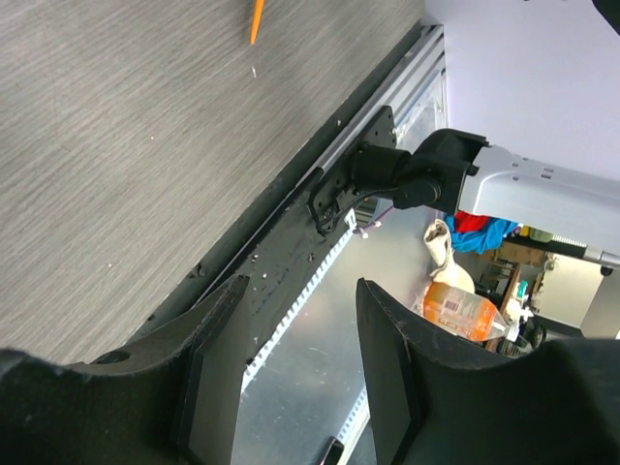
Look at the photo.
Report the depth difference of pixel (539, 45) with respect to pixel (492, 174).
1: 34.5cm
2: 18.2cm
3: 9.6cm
2

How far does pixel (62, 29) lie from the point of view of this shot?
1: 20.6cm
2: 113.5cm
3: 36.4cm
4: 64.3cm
1

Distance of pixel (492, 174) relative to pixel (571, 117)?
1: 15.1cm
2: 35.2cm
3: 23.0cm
2

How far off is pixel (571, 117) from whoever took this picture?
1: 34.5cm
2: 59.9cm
2

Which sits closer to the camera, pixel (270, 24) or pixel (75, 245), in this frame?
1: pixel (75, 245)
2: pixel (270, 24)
1

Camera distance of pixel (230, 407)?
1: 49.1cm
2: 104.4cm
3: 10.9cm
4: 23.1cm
3

